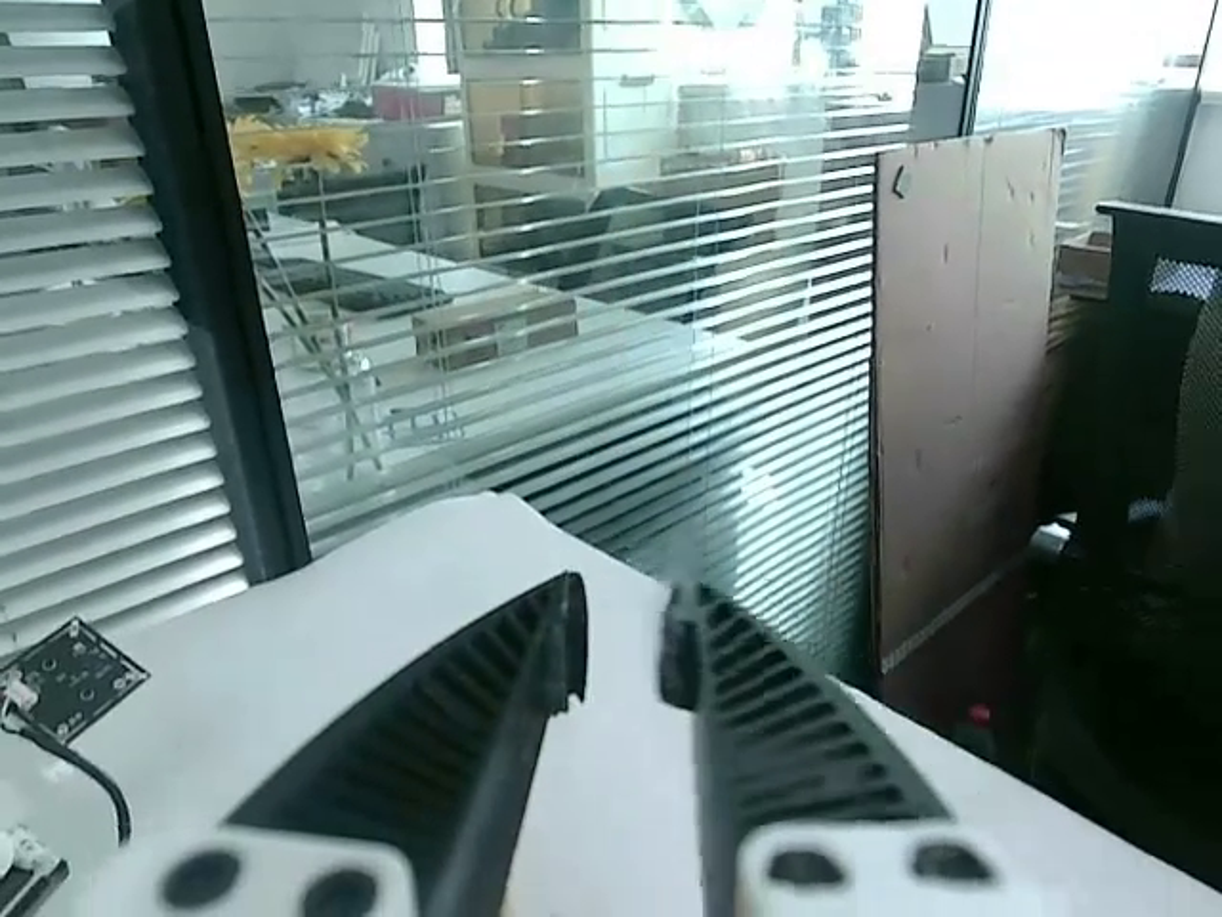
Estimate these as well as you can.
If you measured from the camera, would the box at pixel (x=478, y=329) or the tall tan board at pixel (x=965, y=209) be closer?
The box
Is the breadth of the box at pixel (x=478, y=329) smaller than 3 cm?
Nope
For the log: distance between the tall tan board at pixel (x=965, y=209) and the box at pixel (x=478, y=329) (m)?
Approximately 0.689 m
